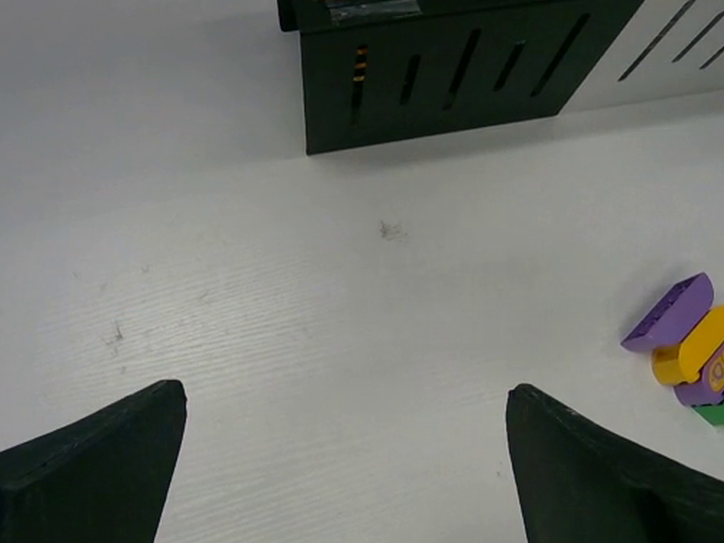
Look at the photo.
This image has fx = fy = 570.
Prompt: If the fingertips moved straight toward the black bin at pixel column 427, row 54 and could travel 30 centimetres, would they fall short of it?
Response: No

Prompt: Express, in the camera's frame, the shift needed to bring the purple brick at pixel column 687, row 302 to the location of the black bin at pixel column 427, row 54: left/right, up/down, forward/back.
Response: Left 17.5 centimetres; up 13.2 centimetres; back 5.8 centimetres

